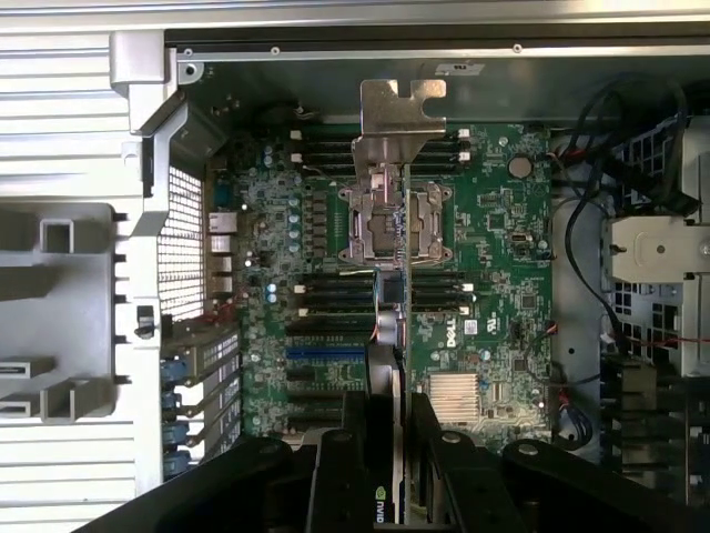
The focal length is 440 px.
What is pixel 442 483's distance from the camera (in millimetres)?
98

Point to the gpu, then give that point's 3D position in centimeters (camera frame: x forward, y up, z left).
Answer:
[398, 117], at (14.9, 5.2, -1.5)

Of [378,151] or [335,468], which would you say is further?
[378,151]

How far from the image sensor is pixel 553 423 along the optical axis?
0.402 metres

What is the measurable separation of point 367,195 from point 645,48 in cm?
21.7

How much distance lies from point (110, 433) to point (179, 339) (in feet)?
0.699

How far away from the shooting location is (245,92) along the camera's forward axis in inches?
12.56

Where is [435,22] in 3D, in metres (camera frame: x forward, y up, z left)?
(0.250, 0.142, -0.046)

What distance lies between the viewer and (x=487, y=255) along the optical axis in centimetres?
39.8

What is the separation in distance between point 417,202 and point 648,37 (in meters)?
0.195

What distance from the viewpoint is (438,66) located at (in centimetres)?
28.2

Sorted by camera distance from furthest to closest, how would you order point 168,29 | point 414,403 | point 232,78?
point 232,78 → point 168,29 → point 414,403

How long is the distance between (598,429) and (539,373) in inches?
3.00

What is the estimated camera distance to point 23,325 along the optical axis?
41.8cm

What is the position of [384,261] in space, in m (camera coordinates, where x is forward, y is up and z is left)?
(0.394, 0.009, -0.026)

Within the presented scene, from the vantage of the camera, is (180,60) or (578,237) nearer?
(180,60)

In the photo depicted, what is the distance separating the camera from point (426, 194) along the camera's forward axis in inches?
15.44

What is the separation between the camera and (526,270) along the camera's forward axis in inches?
15.69
